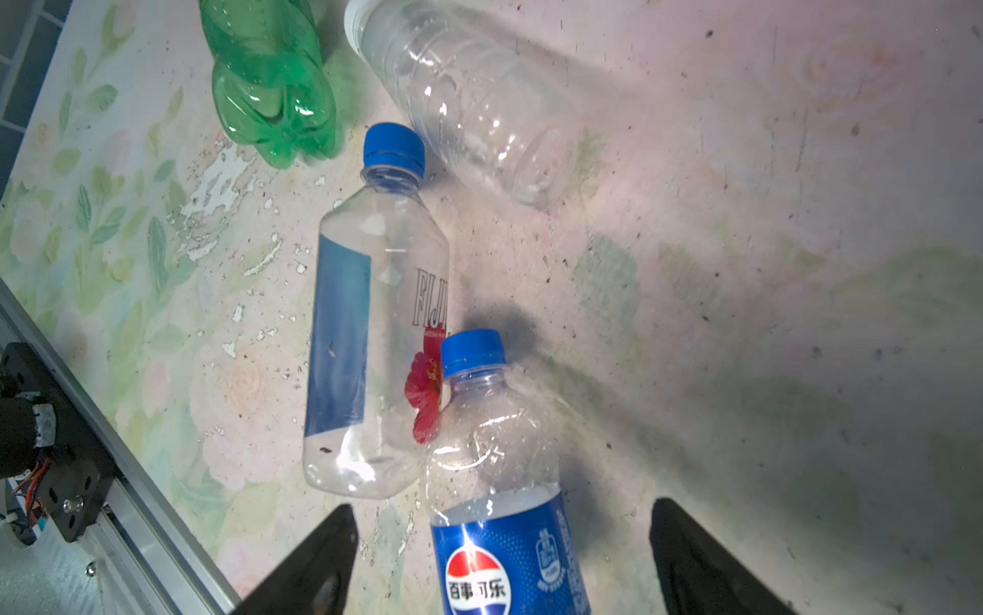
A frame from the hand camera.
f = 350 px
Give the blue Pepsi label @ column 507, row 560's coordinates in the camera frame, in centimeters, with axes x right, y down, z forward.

(0.2, 7.7, 12.1)

